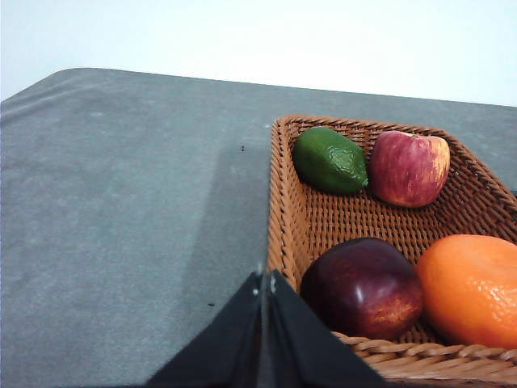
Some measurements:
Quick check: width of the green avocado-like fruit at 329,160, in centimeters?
5.7
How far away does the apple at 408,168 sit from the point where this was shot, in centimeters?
32.4
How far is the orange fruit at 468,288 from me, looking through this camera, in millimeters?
205
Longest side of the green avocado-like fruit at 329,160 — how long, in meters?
0.081
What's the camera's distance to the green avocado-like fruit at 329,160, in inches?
13.6
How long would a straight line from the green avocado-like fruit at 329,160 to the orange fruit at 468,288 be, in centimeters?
17.2
